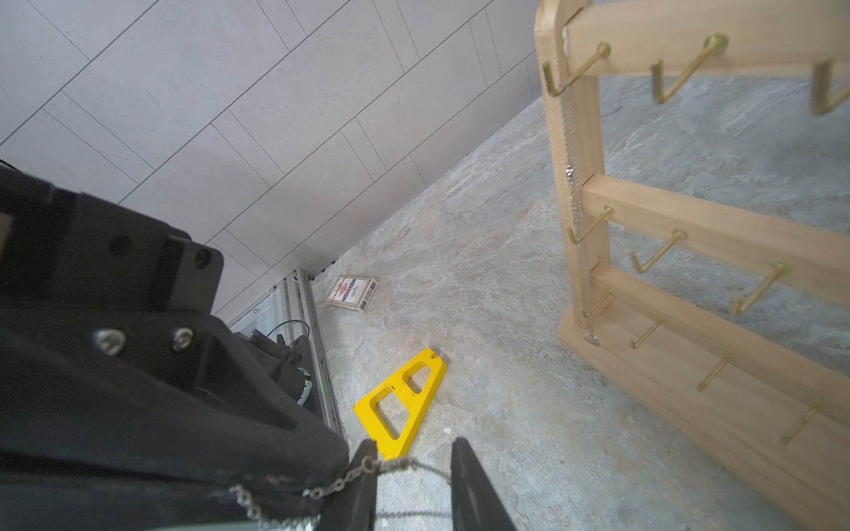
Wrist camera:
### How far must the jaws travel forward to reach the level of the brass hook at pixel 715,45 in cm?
Around 6.1 cm

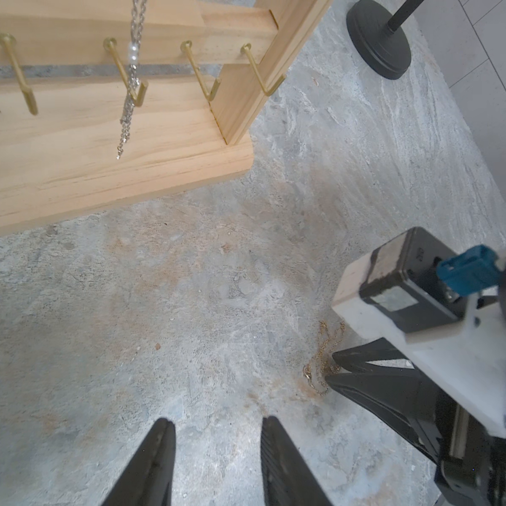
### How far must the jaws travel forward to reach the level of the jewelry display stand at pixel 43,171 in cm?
Around 11.3 cm

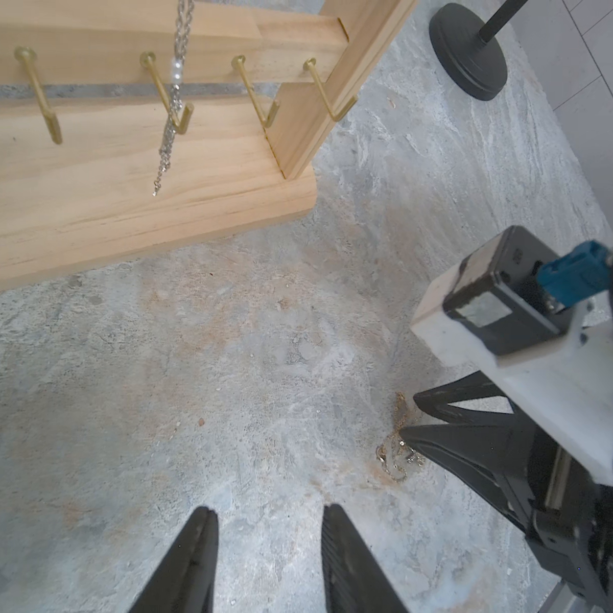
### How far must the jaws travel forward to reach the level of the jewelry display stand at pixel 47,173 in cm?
Around 12.4 cm

